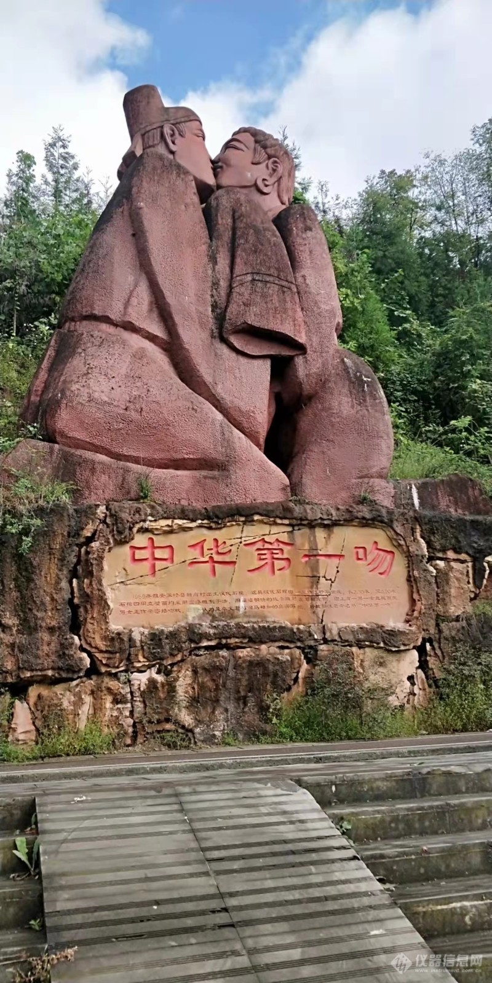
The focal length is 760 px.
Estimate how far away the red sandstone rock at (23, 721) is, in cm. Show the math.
Opposite edges: (25, 701), (18, 744)
Actual size ≈ 23.8 cm
Size in the image = √((25 - 18)² + (744 - 701)²) = 44 px
Depth = focal length × actual size / size in the image = 760 × 23.8 / 44 = 411.1 cm
